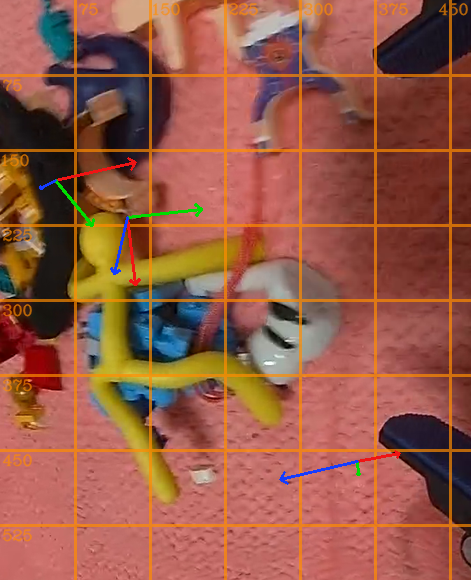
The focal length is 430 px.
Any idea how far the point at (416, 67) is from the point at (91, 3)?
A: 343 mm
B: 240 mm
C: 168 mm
C
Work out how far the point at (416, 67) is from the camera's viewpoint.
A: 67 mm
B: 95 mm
B
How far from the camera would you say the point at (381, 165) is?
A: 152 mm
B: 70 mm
A
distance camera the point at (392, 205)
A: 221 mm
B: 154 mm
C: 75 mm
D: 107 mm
B
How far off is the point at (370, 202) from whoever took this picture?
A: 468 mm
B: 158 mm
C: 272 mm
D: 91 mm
B
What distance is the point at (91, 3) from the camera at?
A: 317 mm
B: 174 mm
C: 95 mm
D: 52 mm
B
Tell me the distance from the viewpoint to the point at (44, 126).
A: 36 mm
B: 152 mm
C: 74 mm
B
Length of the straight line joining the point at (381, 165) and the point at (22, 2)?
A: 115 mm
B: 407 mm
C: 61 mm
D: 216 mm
D
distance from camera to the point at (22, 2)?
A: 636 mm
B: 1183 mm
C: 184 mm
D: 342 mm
C
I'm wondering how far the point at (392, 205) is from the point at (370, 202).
9 mm
